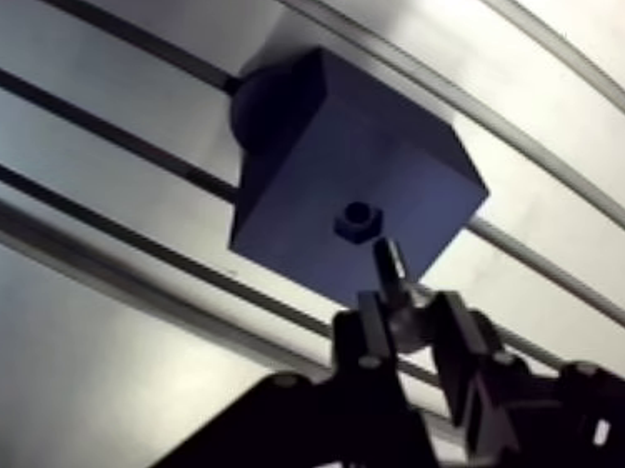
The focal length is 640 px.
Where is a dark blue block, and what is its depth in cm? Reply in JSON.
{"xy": [347, 147], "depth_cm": 22.7}
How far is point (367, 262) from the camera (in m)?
0.251
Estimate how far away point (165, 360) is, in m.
0.364
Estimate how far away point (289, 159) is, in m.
0.228
